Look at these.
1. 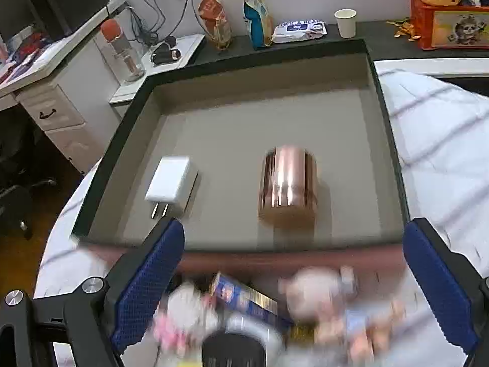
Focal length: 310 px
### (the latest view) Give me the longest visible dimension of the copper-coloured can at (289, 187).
~68 mm

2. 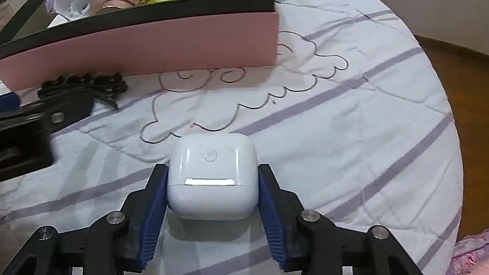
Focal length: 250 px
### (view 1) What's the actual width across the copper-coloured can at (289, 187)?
~43 mm

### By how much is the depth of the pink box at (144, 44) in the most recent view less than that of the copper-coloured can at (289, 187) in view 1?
60 mm

